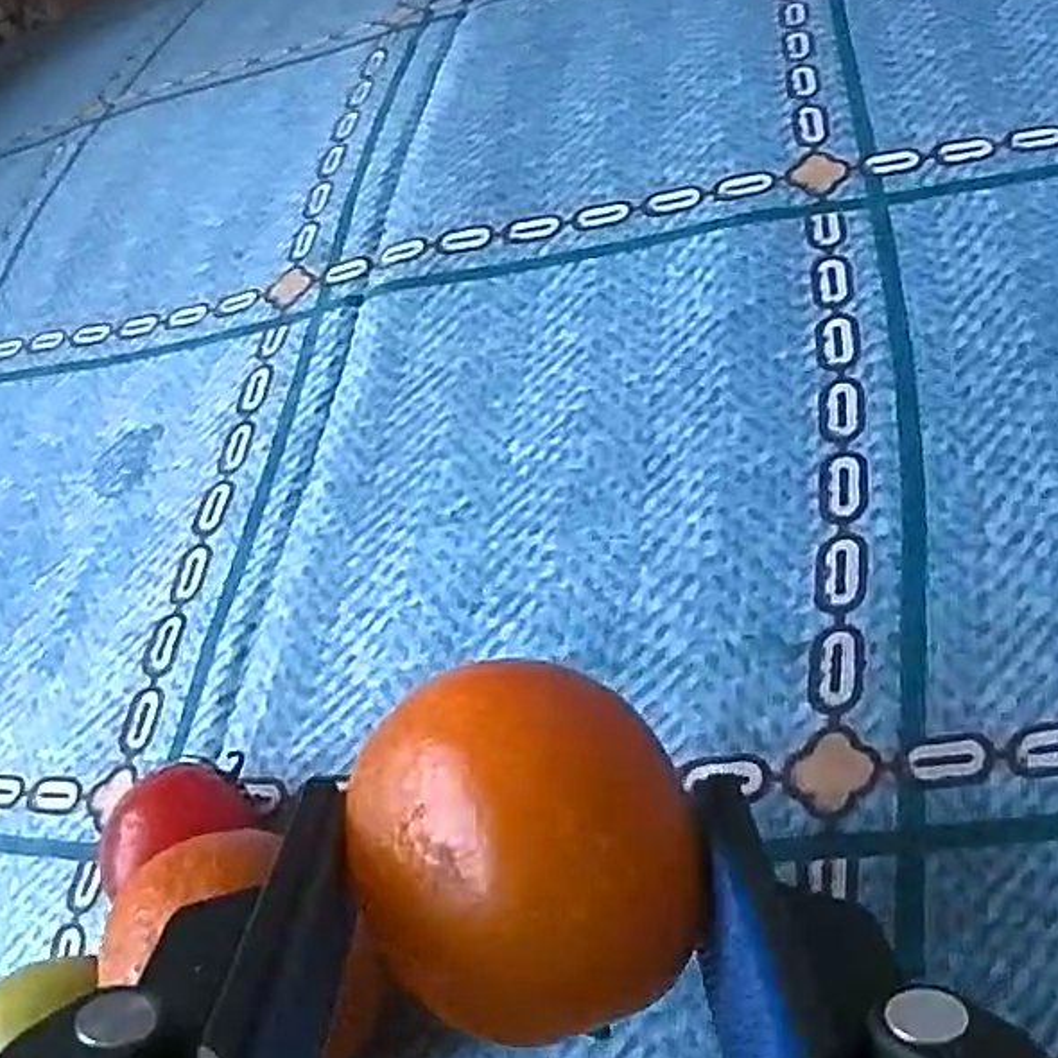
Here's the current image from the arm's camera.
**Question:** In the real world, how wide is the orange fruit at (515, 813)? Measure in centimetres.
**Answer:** Just about 3.4 centimetres.

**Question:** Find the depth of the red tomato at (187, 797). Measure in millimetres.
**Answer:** That's 159 millimetres.

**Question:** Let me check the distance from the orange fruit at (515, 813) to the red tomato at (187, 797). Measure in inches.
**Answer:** Looks like 3.1 inches.

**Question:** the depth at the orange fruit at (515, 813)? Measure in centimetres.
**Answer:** 10.0 centimetres.

